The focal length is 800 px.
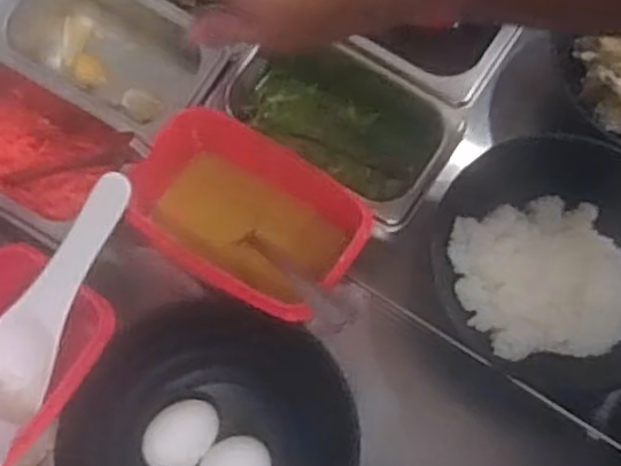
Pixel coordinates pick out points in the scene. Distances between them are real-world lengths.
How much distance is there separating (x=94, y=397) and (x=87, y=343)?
1.81 inches

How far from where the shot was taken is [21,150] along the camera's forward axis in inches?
24.88

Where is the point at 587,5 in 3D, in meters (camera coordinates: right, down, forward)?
(0.154, -0.127, 0.441)

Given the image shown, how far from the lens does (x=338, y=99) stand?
0.631 m

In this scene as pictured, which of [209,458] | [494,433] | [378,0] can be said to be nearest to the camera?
[378,0]

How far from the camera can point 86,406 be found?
0.538m

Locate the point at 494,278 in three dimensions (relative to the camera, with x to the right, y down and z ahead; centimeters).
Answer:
(12.9, 3.2, 56.0)

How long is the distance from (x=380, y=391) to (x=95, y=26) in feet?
1.234

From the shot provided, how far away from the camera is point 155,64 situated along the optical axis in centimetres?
65.2

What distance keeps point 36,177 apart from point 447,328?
0.331 m

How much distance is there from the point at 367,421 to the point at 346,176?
18.1cm

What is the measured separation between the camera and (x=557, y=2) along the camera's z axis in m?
0.444

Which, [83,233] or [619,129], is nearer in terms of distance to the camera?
[83,233]

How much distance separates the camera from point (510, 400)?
0.593 metres

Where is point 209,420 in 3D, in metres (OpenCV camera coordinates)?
(-0.068, 0.126, 0.541)

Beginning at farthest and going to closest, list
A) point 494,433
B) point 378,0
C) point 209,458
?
1. point 494,433
2. point 209,458
3. point 378,0

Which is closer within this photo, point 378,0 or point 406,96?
point 378,0

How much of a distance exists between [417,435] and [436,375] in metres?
0.047

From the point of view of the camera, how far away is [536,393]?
1.942ft

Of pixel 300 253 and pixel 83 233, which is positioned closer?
pixel 83 233

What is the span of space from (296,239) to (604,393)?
0.254 meters

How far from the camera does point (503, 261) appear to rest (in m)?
0.563

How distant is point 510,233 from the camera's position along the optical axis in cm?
56.9
